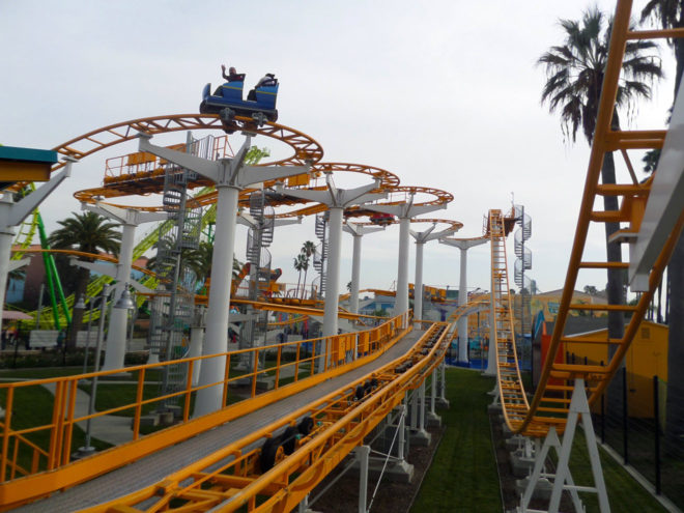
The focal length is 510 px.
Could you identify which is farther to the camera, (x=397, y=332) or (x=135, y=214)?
(x=135, y=214)

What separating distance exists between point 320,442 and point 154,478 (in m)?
2.09

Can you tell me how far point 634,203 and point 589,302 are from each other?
7536 cm

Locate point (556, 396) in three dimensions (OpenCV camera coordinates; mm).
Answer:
(11003, 7193, 26344)

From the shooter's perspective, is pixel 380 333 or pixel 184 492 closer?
pixel 184 492

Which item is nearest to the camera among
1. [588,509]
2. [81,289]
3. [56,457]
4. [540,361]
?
[56,457]

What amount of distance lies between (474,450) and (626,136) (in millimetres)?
15423

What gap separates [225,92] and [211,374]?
8.76 metres

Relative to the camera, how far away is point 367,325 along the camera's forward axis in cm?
3422

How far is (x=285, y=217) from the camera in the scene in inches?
1361

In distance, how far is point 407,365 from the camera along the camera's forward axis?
53.3ft

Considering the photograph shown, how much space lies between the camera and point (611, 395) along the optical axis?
787 inches

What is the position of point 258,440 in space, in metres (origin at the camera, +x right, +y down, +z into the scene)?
(-1.34, 2.96, 8.21)

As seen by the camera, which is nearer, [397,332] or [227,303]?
[227,303]

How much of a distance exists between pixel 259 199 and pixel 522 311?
18.3 meters

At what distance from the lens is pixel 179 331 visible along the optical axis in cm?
2148

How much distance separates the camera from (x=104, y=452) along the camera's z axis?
250 inches

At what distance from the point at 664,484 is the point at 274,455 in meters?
11.0

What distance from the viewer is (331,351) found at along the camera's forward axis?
14.8 meters

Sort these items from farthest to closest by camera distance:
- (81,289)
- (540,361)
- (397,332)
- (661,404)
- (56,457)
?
(81,289), (540,361), (397,332), (661,404), (56,457)

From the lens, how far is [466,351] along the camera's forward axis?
4944cm

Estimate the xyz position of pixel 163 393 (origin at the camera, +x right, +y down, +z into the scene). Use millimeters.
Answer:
(-6793, 5198, 19469)

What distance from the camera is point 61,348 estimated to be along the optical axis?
40.0 m
